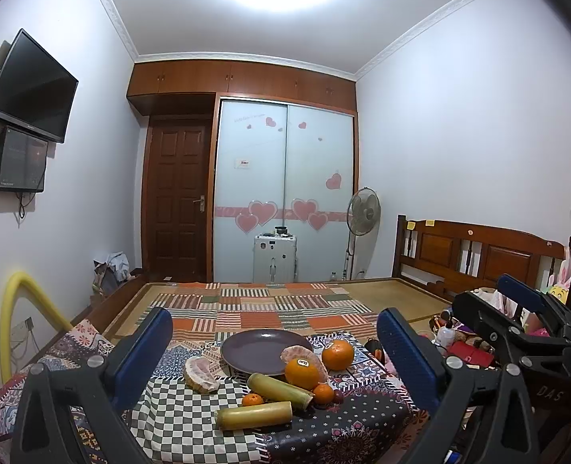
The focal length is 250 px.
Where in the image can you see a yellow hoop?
(15, 313)

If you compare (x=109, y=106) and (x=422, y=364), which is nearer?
(x=422, y=364)

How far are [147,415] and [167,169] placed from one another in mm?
2945

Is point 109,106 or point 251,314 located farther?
point 109,106

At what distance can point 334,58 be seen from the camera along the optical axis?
7.132 ft

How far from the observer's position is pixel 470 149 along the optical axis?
113.7cm

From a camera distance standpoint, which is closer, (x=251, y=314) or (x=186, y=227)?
(x=251, y=314)

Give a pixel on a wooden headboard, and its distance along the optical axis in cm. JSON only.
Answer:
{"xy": [474, 253], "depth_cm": 115.8}

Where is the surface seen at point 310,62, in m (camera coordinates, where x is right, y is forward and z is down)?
(0.306, 2.291, -1.921)

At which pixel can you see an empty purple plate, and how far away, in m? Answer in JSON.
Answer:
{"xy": [263, 351], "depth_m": 0.486}

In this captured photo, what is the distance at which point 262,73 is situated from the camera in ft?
7.351

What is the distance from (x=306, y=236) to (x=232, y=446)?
233.0 centimetres

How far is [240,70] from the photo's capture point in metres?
2.179

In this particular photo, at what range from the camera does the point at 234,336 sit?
523 millimetres

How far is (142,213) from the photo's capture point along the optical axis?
265.3 centimetres

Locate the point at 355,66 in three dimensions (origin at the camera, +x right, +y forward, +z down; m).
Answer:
(0.817, 2.276, -1.899)

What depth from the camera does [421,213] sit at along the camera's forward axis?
1646 mm

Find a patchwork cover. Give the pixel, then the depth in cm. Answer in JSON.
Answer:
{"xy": [259, 305], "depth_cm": 123.8}

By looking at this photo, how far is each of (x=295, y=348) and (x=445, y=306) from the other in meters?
1.265

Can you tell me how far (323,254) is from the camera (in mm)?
2575

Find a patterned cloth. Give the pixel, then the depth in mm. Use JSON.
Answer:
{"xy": [179, 429], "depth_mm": 242}

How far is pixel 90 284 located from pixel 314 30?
2.961m
